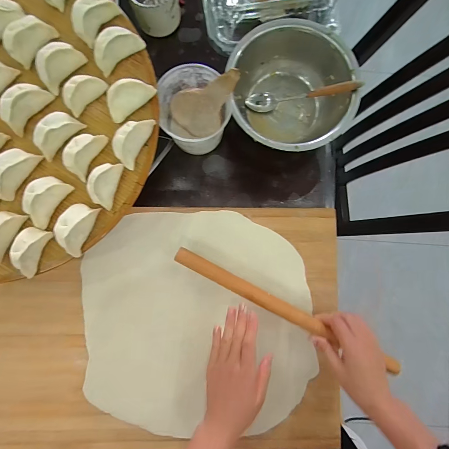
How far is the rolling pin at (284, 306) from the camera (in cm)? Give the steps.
Endpoints: (176, 253), (399, 371)
Physical size ≈ 38.9 cm
Size in the image = √((399 − 176)² + (371 − 253)²) = 252 px
Focal length ≈ 280 px
Depth = focal length × physical size / size in the image = 280 × 38.9 / 252 = 43.2 cm
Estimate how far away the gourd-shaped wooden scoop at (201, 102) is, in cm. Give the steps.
Endpoints: (169, 107), (239, 78)
Physical size ≈ 11.9 cm
Size in the image = √((239 − 169)² + (107 − 78)²) = 76 px
Depth = focal length × physical size / size in the image = 280 × 11.9 / 76 = 43.8 cm
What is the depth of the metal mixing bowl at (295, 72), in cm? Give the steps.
Endpoints: (225, 68), (358, 68)
Physical size ≈ 23.0 cm
Size in the image = 358 − 225 = 133 px
Depth = focal length × physical size / size in the image = 280 × 23.0 / 133 = 48.4 cm
